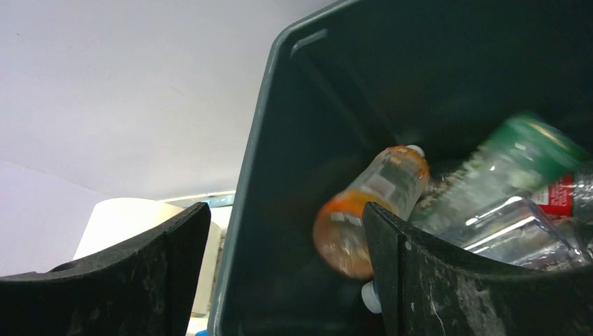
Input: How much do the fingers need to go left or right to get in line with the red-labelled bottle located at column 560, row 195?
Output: Around 26.5 centimetres to the right.
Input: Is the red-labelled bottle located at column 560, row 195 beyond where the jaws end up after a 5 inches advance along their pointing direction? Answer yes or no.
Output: no
